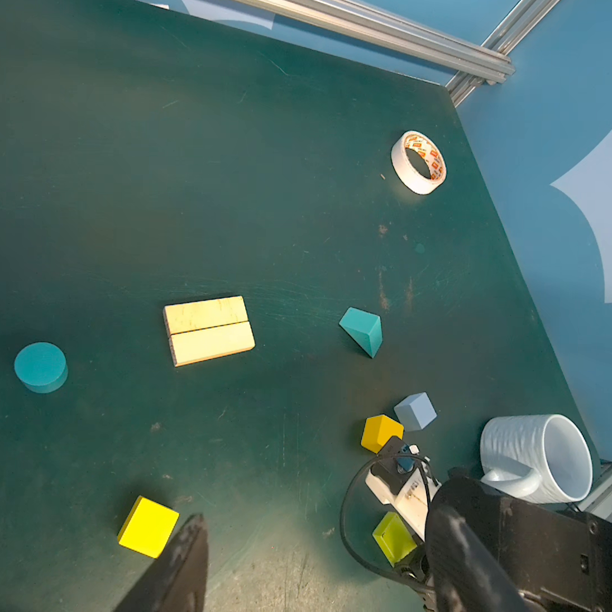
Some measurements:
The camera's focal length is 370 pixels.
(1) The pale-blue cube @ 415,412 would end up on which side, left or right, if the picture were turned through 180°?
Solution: left
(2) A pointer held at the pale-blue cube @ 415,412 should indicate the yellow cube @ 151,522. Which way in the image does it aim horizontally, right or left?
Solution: left
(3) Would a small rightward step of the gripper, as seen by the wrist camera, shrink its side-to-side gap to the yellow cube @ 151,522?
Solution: no
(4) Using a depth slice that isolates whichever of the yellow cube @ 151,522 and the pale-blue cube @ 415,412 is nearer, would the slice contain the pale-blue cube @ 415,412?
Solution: no
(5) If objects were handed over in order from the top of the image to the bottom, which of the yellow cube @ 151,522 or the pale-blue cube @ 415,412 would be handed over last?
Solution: the yellow cube
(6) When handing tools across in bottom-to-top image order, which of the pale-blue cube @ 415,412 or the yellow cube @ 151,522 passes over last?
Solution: the pale-blue cube
